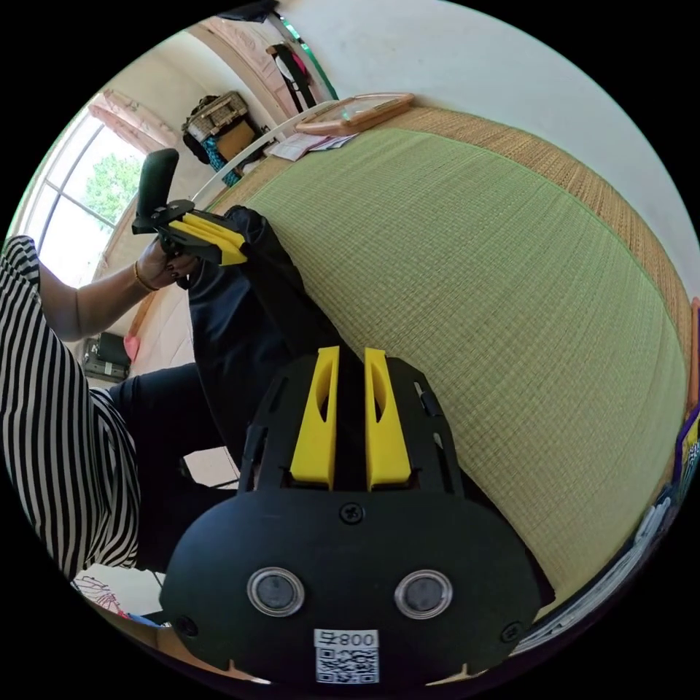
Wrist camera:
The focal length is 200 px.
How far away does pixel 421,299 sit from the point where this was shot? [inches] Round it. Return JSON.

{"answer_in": 10}

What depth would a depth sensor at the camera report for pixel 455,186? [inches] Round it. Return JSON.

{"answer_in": 11}

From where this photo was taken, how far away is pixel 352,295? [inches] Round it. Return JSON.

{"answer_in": 12}

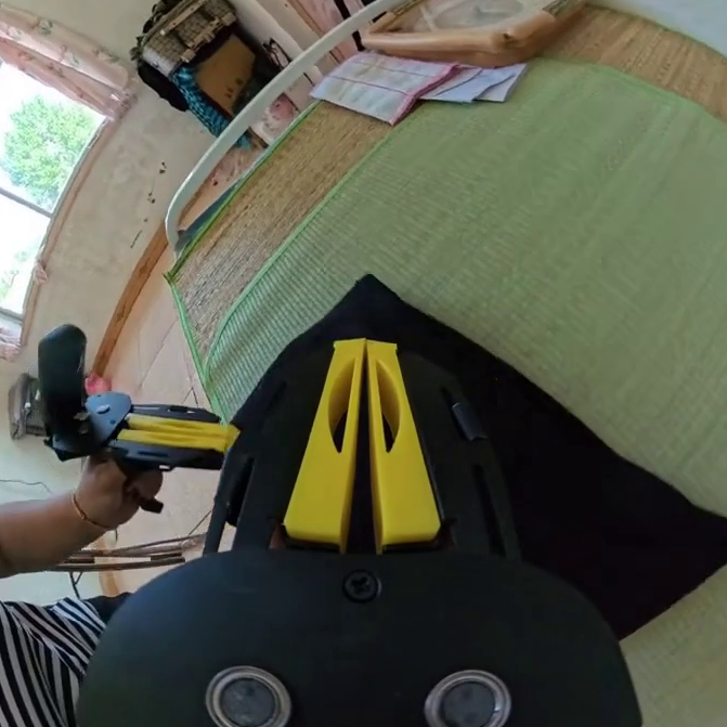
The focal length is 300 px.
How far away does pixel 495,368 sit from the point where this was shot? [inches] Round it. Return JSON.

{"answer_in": 10}

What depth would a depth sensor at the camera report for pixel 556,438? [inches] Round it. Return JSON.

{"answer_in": 9}

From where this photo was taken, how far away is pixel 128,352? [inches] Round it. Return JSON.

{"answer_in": 99}

